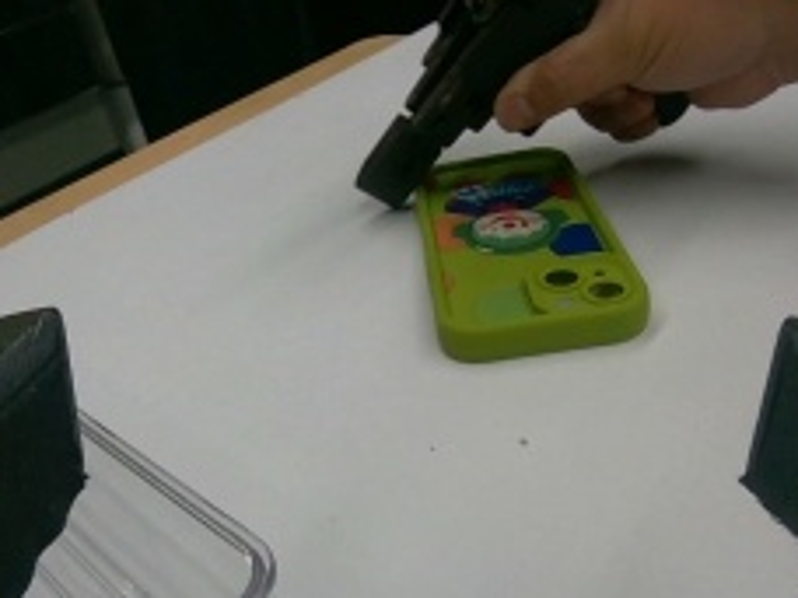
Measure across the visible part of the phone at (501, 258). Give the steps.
Actual span ≈ 7.5 cm
Edges: (430, 272), (619, 236)
Span in pixels = √((619 - 430)² + (272 - 236)²) = 192 px
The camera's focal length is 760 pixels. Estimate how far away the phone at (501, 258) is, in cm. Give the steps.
Distance = focal length · actual span / span in pixels = 760 · 7.5 / 192 = 29.7 cm
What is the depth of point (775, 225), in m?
0.312
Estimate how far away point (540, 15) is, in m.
0.295
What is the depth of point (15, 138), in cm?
171.0
